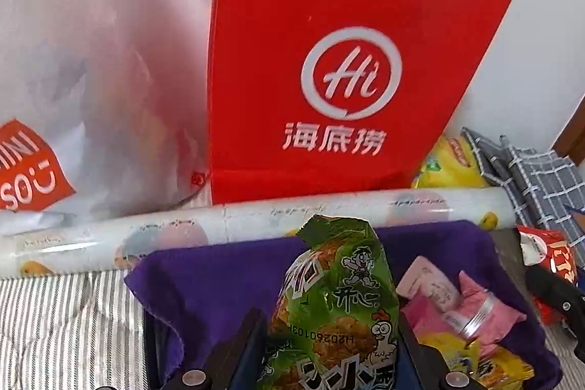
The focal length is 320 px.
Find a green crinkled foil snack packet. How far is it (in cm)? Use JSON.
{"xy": [329, 367], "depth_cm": 9.7}
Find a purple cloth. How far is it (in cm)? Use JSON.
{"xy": [198, 290], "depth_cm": 23.9}
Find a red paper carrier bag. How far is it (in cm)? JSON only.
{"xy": [349, 44], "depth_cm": 20.6}
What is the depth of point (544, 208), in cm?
33.0
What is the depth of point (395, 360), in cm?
9.9
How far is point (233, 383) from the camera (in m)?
0.07
